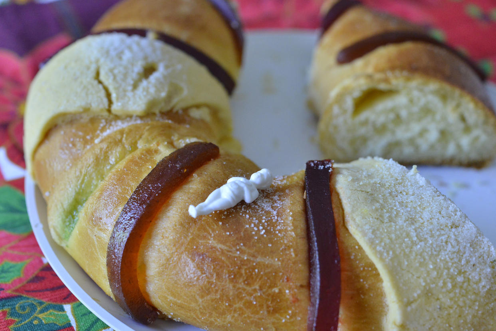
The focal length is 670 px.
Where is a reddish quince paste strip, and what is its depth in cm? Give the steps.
Position in the image: (142, 221)
Edge pixels: (116, 300), (188, 144)
Span in the image = √((188 − 116)² + (300 − 144)²) = 172 px
Actual span ≈ 6.0 cm
Depth = focal length × actual span / span in the image = 670 × 6.0 / 172 = 23.4 cm
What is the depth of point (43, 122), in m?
0.279
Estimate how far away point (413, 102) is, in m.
0.335
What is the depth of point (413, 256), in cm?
22.5
